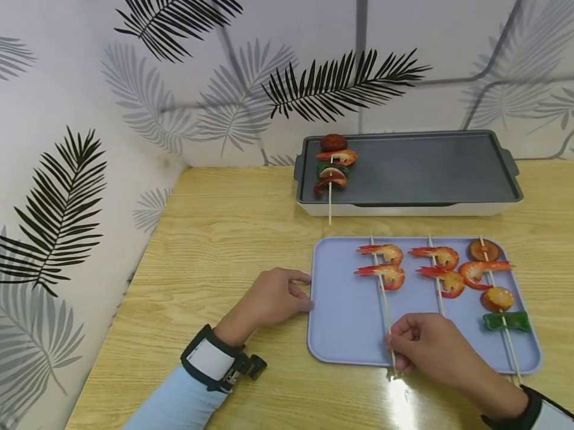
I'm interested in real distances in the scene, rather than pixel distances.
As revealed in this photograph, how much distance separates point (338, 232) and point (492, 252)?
0.248m

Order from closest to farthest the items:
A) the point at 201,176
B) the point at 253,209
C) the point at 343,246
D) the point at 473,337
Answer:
1. the point at 473,337
2. the point at 343,246
3. the point at 253,209
4. the point at 201,176

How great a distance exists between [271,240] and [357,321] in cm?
22.1

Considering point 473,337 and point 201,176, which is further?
point 201,176

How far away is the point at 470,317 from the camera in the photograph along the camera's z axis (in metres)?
0.434

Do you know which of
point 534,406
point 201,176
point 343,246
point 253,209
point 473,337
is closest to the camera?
point 534,406

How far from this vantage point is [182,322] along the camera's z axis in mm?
505

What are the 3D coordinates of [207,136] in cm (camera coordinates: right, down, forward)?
(-15.7, -17.2, 62.0)

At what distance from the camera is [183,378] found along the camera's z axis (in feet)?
1.187

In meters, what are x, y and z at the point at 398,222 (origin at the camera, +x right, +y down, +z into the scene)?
(0.203, 0.016, 0.555)

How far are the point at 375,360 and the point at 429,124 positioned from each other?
462 millimetres

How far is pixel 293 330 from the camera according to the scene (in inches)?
18.33

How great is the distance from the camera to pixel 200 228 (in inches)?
24.59

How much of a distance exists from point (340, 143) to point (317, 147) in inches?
2.00

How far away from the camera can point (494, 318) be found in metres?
0.413

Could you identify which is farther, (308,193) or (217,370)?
(308,193)

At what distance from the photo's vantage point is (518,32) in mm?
400

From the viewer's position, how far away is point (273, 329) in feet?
1.566

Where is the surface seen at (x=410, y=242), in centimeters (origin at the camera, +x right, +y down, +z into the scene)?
(20.7, 5.2, 50.8)

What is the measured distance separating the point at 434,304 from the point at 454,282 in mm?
50

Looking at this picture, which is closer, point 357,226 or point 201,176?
point 357,226

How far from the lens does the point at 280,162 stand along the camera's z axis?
69.2 centimetres

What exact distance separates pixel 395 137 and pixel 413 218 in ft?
0.640
